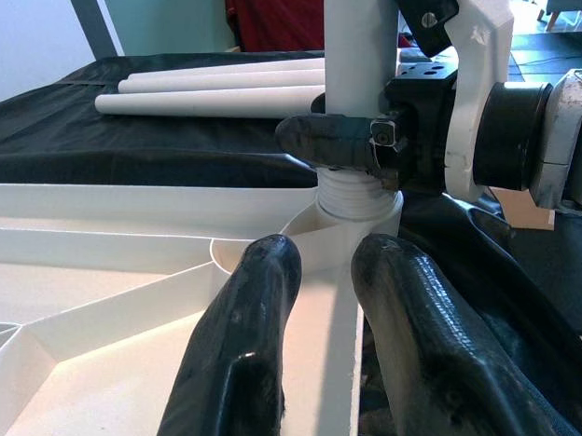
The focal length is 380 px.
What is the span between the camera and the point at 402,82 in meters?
0.169

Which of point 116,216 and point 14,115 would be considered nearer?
point 116,216

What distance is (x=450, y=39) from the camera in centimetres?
15.3

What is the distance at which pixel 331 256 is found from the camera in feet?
0.736

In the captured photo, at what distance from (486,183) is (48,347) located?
0.760 feet

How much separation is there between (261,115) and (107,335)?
272 millimetres

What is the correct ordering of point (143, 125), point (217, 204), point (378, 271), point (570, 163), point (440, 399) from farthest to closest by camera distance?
1. point (143, 125)
2. point (217, 204)
3. point (570, 163)
4. point (378, 271)
5. point (440, 399)

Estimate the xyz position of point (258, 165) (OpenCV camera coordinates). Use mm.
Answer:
(-26, -43, 314)

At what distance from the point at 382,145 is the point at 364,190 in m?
0.044

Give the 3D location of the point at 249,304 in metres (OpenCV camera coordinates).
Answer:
(-0.007, 0.015, 0.068)

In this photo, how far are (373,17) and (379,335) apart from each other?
14.3 cm

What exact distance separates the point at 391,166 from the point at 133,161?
274mm

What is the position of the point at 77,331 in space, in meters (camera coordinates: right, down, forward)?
(-0.112, 0.060, 0.199)

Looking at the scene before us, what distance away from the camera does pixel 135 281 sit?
0.239 m

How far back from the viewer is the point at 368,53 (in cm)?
17.4

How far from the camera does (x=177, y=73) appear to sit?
514mm

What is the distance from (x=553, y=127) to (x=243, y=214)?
0.624 ft

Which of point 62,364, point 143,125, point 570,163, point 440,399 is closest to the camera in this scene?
point 440,399

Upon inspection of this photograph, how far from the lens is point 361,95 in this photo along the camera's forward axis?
18.6 cm

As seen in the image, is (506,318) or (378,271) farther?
(506,318)

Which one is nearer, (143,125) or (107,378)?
(107,378)

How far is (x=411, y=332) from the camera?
63 millimetres

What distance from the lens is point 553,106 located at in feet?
0.472
